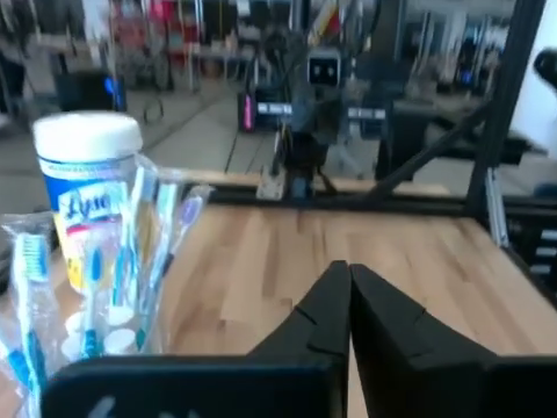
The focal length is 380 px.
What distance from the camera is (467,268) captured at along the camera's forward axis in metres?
0.607

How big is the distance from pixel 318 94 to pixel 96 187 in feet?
1.058

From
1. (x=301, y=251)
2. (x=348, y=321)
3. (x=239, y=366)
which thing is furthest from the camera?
(x=301, y=251)

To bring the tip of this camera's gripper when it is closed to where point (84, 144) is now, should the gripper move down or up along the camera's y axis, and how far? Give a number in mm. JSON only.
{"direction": "up", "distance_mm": 87}

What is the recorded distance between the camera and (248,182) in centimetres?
81.6

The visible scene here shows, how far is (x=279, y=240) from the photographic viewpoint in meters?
0.657

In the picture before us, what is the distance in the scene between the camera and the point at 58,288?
51.6 cm

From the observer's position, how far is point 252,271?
0.572 meters

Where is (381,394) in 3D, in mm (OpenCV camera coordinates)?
(20, 36, 71)

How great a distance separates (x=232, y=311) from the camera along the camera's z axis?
1.613 ft

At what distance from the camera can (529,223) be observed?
735 millimetres

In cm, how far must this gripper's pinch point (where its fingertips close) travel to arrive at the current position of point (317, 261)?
50.1

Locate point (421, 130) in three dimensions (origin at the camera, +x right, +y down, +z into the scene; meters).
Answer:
(0.429, -0.234, 1.089)

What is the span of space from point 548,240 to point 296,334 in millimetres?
884

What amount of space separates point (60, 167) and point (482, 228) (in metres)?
0.732

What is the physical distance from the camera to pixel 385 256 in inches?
24.72

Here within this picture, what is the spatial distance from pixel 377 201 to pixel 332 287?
2.326ft

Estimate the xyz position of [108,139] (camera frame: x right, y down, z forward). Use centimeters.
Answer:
(-18.0, -7.4, 42.0)

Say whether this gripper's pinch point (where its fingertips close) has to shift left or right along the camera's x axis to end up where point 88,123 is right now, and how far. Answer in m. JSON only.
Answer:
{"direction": "left", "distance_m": 0.227}

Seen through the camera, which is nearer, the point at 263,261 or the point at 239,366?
the point at 239,366

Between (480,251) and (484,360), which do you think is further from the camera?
(480,251)

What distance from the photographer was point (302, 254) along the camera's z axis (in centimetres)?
61.8

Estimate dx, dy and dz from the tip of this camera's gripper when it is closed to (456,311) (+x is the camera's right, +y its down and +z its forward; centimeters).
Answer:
(23.2, 12.6, 40.1)

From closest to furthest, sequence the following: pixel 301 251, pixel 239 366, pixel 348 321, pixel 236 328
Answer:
pixel 239 366, pixel 348 321, pixel 236 328, pixel 301 251

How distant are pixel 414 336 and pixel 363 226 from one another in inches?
26.48

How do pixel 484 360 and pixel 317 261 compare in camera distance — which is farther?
pixel 317 261
